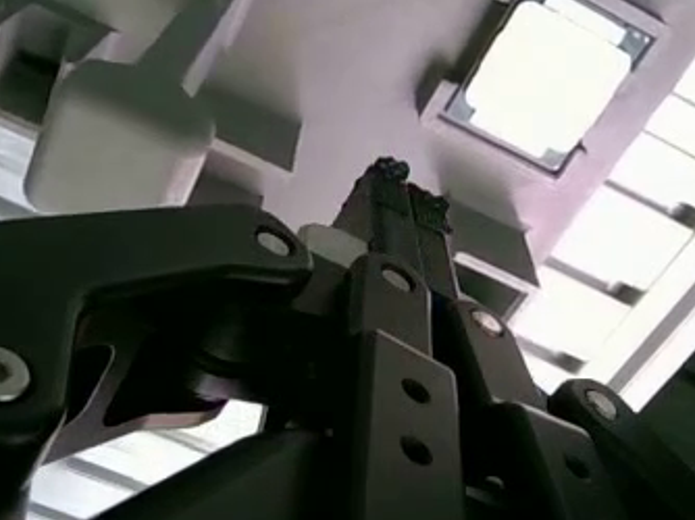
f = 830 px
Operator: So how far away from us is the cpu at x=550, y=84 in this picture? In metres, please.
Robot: About 0.27 m.
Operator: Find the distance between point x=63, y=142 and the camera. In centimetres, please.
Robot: The depth is 15 cm.
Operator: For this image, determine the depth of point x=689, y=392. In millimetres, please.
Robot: Estimated at 1389 mm.
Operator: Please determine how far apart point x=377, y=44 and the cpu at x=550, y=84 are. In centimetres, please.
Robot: About 6 cm apart.
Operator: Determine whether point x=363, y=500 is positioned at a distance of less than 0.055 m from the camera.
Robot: Nope
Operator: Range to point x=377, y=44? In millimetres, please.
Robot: Roughly 280 mm.
